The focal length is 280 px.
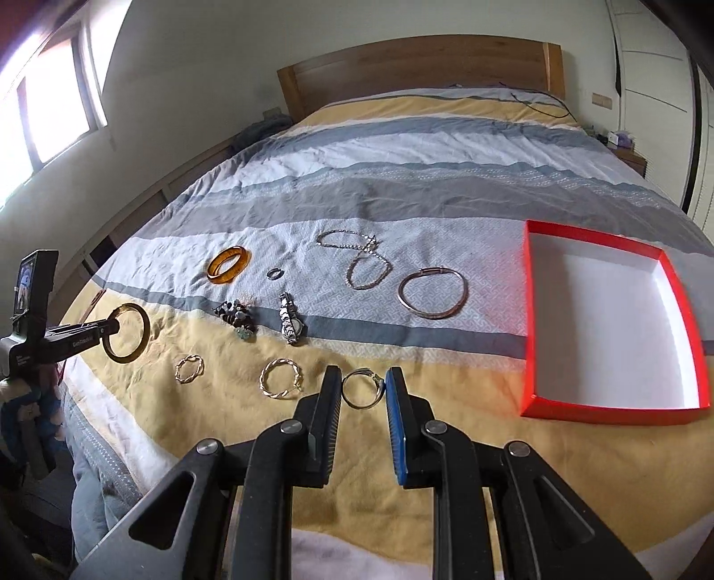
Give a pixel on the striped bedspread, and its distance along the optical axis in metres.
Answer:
(437,188), 0.425 metres

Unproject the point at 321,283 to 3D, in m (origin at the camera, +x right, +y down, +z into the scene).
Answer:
(-0.048, -0.024, 0.313)

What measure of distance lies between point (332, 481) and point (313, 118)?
1554 mm

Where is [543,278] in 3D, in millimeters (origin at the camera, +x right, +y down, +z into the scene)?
(190, -27, 246)

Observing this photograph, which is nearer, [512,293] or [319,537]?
[319,537]

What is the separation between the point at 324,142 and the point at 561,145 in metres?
0.86

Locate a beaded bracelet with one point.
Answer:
(237,317)

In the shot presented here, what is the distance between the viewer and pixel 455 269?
0.936ft

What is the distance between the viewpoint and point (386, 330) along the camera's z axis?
25.1cm

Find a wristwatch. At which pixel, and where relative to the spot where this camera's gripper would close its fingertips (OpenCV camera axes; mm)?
(291, 317), offset (-76, -23, 153)

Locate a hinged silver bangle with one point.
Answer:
[432, 292]

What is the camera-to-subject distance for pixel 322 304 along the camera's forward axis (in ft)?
0.95

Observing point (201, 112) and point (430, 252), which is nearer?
point (430, 252)

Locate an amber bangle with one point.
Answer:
(228, 263)

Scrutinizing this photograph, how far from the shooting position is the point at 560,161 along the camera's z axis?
1.567ft

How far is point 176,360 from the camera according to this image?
0.27 metres

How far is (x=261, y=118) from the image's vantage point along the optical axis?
1692 millimetres

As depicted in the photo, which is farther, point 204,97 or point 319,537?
point 204,97

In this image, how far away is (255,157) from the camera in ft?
3.50

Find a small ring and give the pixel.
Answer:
[275, 272]

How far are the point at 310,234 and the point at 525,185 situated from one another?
0.38 metres

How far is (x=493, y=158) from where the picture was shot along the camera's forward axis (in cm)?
50.6

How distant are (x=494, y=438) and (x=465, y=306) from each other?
128 millimetres
